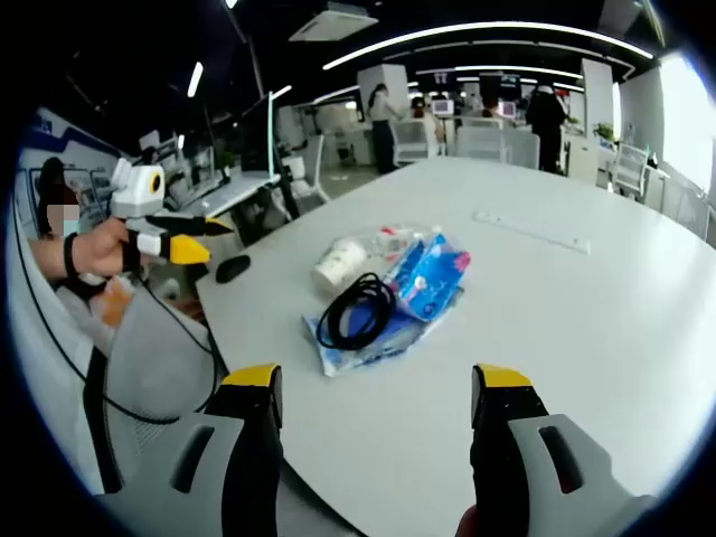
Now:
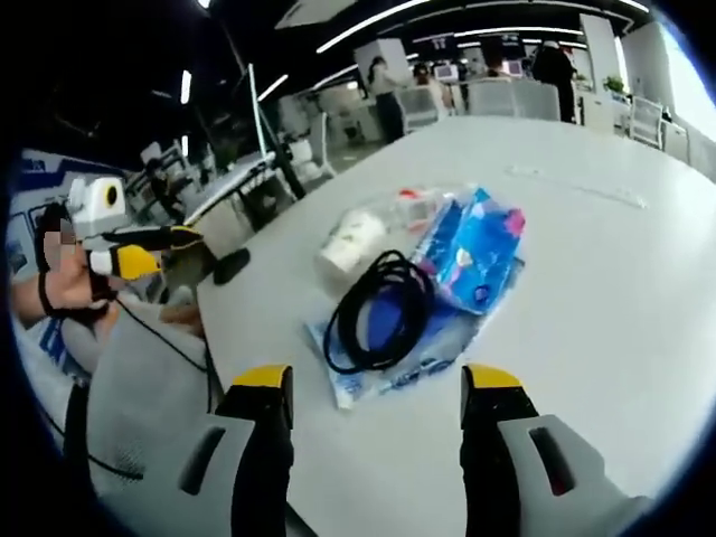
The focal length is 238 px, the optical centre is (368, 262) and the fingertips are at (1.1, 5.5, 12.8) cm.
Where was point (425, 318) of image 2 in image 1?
[388, 318]
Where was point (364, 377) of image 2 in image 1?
[343, 355]
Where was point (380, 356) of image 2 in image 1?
[356, 341]
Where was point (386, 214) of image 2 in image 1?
[369, 244]
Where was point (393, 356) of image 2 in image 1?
[364, 342]
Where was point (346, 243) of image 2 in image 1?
[335, 262]
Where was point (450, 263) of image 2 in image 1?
[409, 286]
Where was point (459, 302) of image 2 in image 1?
[413, 312]
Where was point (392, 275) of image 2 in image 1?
[368, 290]
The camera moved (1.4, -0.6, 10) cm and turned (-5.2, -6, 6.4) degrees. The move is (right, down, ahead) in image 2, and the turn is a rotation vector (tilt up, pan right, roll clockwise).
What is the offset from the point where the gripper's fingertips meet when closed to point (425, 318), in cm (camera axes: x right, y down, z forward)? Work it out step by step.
Same point in image 1: (388, 318)
Lens distortion: small
Without the rotation = (388, 318) rotated by (5.2, 6, -6.4) degrees = (418, 292)
Shift in y = 292 - 318 = -26 px
Pixels from centre = 292 - 262 = 30 px
Depth = (focal length × move down - pixels from centre × move ahead) / shift = (238 × (-0.6) - 30 × 10) / (-26) = (-142.8 - 300) / (-26) = -442.8 / (-26) = 17.0 cm
Right of the camera ≈ 4.3 cm
Down from the camera ≈ 4.2 cm
Offset = (right, down, depth) - fingertips = (4.3, 4.2, 17.0) - (1.1, 5.5, 12.8) = (3.2, -1.3, 4.2) cm
Between the fingers? no
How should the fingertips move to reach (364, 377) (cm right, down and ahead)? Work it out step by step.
Same point in image 1: (343, 355)
Lens distortion: small
Without the rotation = (343, 355) rotated by (5.2, 6, -6.4) degrees = (377, 331)
Shift in y = 331 - 377 = -46 px
Pixels from centre = 331 - 262 = 69 px
Depth = (focal length × move down - pixels from centre × move ahead) / shift = (238 × (-0.6) - 69 × 10) / (-46) = (-142.8 - 690) / (-46) = -832.8 / (-46) = 18.1 cm
Right of the camera ≈ -0.4 cm
Down from the camera ≈ 9.6 cm
Offset = (right, down, depth) - fingertips = (-0.4, 9.6, 18.1) - (1.1, 5.5, 12.8) = (-1.5, 4.1, 5.3) cm
Between the fingers? no
